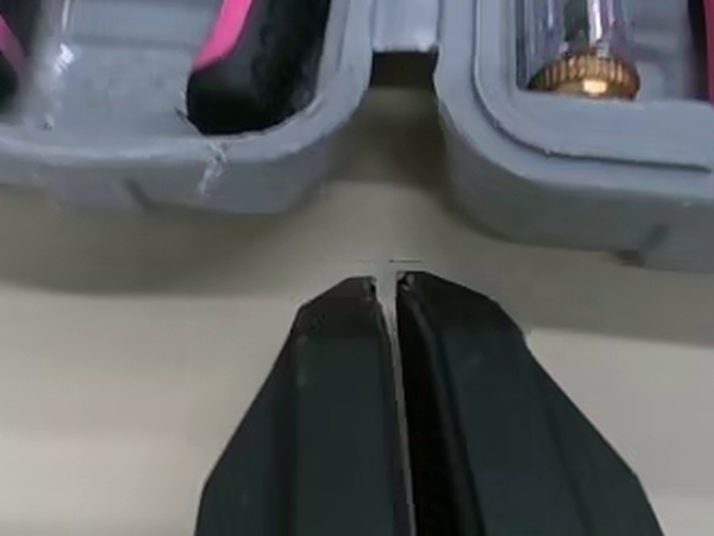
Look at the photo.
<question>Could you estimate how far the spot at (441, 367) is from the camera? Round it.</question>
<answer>Its depth is about 8 centimeters.</answer>
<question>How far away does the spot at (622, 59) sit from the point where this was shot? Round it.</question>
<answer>The camera is 10 centimeters from the spot at (622, 59).</answer>
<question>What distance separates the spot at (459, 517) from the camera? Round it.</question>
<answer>Around 6 centimeters.</answer>
